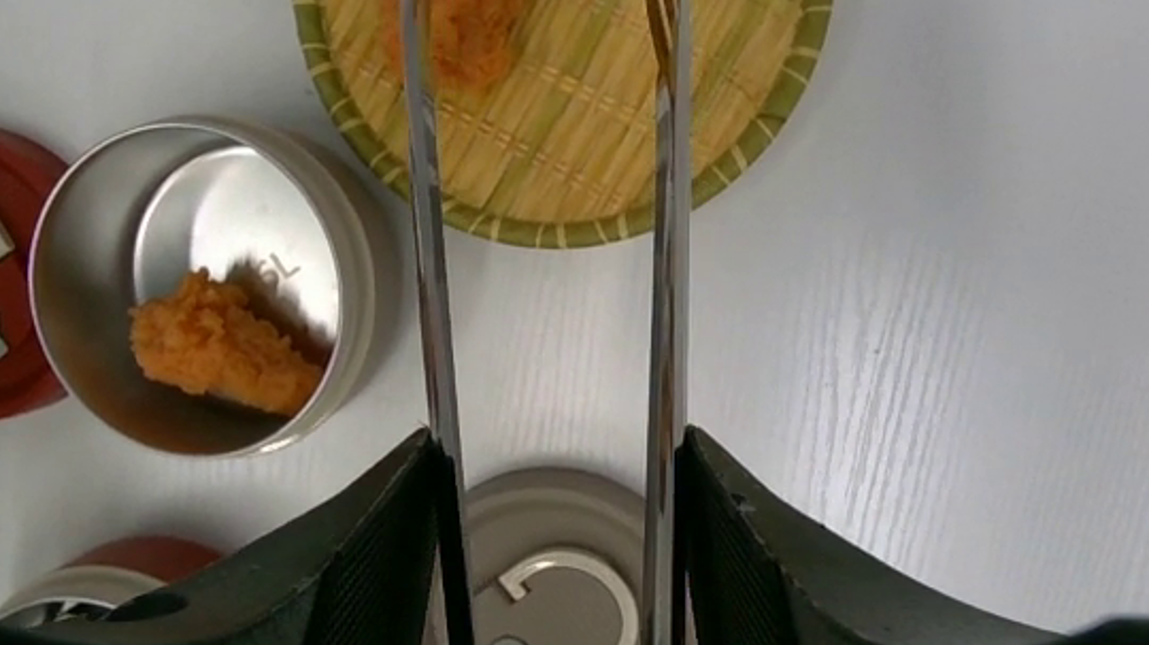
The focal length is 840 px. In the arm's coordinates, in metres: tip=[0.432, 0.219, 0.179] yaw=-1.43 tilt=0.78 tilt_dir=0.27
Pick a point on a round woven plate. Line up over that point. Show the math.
Round woven plate: at (547, 156)
Spot straight below the gripper: (615, 333)
Offset right in the picture ≈ -0.023 m
Offset up in the picture ≈ 0.063 m
Picture right, in the arm's axes = (cos(yaw), sin(yaw)) = (cos(-1.43), sin(-1.43)) = (0.140, -0.990)
Picture up, in the arm's axes = (-sin(yaw), cos(yaw)) = (0.990, 0.140)
Move = offset right × picture right + offset up × picture up = -0.023 × (0.140, -0.990) + 0.063 × (0.990, 0.140) = (0.059, 0.032) m
Goal = tip + move = (0.432, 0.219) + (0.059, 0.032) = (0.491, 0.251) m
Length of the move = √(0.059² + 0.032²) = 0.067 m
Lined up before moving (within 0.02 m)? 0.067 ≥ 0.02, so no
